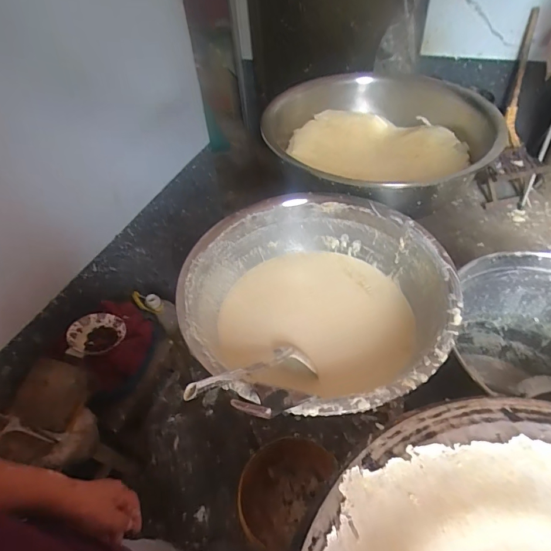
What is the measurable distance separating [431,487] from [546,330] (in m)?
0.963

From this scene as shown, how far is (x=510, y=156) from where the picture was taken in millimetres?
1949

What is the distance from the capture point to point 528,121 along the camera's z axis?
1829 mm

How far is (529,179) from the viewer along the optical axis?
2014 mm

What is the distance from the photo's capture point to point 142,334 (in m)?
1.085

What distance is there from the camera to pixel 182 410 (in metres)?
1.429

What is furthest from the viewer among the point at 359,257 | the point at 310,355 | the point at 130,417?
the point at 130,417

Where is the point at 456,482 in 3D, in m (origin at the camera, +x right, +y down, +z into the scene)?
(0.229, 0.261, 0.491)

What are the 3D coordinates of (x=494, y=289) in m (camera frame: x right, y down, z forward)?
(0.645, 0.041, 1.147)

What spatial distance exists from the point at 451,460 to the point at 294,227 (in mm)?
647

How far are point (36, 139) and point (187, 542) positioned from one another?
107.3 centimetres

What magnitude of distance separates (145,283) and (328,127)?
84.3 centimetres

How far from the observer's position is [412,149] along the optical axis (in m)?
1.255

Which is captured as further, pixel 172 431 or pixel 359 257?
pixel 172 431

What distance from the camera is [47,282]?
964 millimetres

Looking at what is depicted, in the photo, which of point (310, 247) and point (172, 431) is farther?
point (172, 431)

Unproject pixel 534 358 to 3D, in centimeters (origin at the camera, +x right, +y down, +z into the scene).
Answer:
(86.4, 27.6, 129.8)

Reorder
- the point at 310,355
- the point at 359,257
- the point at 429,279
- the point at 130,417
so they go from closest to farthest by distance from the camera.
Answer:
the point at 429,279 < the point at 310,355 < the point at 359,257 < the point at 130,417

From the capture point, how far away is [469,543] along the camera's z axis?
0.445 metres

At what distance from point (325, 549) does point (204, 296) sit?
1.758 feet

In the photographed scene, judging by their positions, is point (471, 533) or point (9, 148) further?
point (9, 148)

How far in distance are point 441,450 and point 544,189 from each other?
2.044 meters

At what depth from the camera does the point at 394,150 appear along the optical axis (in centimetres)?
125.3
